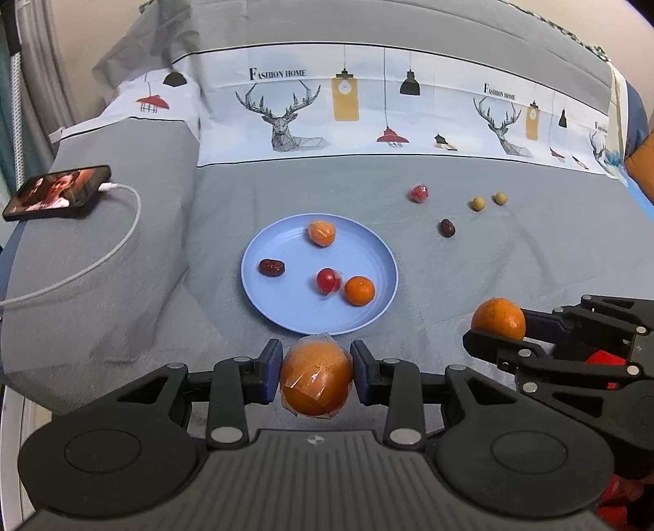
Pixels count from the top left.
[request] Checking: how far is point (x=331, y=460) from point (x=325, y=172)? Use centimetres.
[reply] 54.4
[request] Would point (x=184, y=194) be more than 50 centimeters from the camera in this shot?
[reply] no
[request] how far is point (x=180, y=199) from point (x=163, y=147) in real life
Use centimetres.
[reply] 10.5
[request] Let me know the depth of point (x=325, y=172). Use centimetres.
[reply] 54.7
